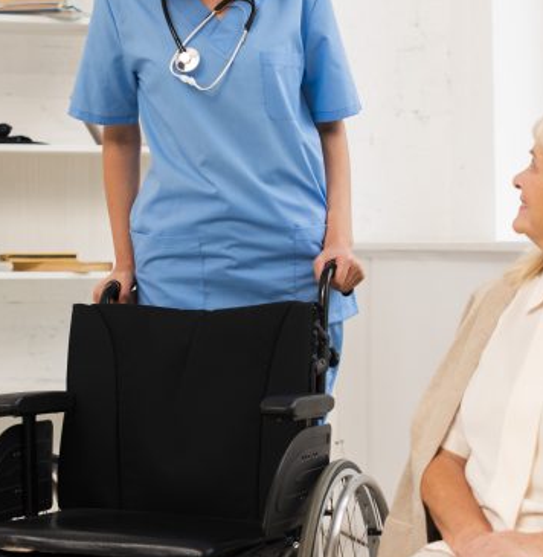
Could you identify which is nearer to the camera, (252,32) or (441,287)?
(252,32)

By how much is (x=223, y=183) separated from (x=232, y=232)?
8 cm

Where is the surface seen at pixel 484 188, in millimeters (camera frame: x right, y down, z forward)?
(580, -245, 3730)

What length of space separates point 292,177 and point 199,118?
7.1 inches

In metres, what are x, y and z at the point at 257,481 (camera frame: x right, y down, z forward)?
(-0.02, 0.31, 2.07)

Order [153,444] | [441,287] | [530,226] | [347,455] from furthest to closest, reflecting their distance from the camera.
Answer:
1. [347,455]
2. [441,287]
3. [153,444]
4. [530,226]

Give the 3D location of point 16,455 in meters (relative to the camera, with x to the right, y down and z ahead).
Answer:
(-0.39, 0.27, 2.10)

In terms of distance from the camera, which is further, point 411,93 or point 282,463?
point 411,93

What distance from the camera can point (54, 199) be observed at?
13.1ft

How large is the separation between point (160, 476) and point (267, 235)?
44cm

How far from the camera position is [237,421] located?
2.11 m

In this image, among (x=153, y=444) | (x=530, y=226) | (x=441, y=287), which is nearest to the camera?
(x=530, y=226)

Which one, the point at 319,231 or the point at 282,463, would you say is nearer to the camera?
the point at 282,463

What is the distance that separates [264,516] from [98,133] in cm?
206

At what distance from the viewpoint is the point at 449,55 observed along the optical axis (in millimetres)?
4017

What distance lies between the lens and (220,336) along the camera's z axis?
216cm

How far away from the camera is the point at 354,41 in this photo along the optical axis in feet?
13.3

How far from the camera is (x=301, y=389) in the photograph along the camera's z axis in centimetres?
205

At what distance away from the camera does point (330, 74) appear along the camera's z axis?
234cm

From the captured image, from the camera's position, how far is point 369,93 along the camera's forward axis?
404 centimetres

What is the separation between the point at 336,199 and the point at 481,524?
2.56 feet

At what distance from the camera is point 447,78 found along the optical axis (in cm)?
403

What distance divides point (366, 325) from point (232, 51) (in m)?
1.76
